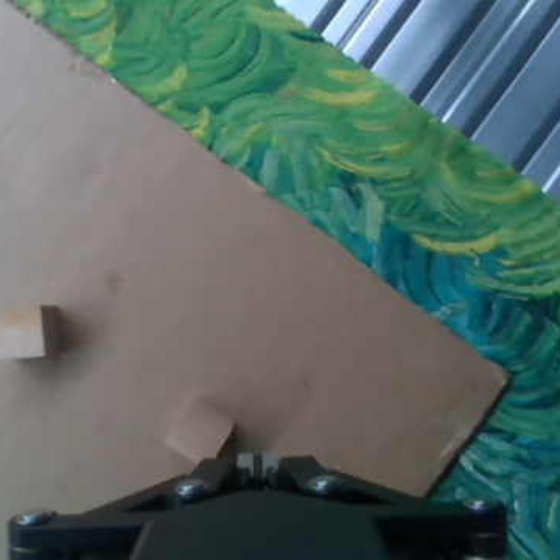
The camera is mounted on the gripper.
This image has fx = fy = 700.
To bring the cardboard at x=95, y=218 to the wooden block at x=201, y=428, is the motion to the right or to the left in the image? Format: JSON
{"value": "right"}
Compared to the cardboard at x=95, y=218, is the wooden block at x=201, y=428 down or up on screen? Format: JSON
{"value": "down"}
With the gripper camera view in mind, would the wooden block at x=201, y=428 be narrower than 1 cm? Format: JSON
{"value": false}
